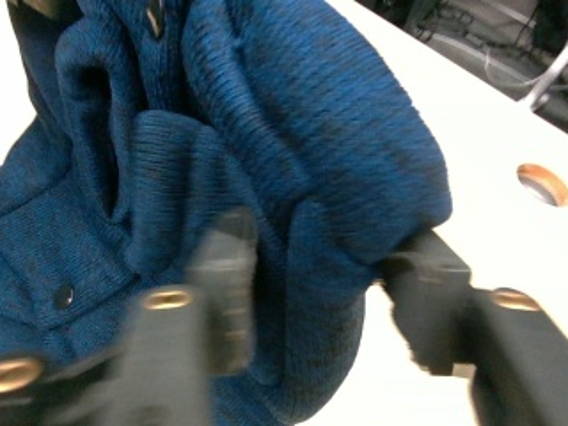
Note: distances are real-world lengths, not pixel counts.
Kindly provide the distance between the spot at pixel (x=483, y=121) and the spot at pixel (x=162, y=48).

Roughly 33.6 cm in a straight line.

Please tell me the depth of the spot at pixel (x=418, y=201) as seen from the camera.

Its depth is about 8.0 cm.

how far between the spot at pixel (x=219, y=91) and the spot at pixel (x=503, y=165)

~30.4 cm

Relative to the spot at pixel (x=295, y=387), how far back does the spot at pixel (x=483, y=121) sit?

24.5 cm behind.

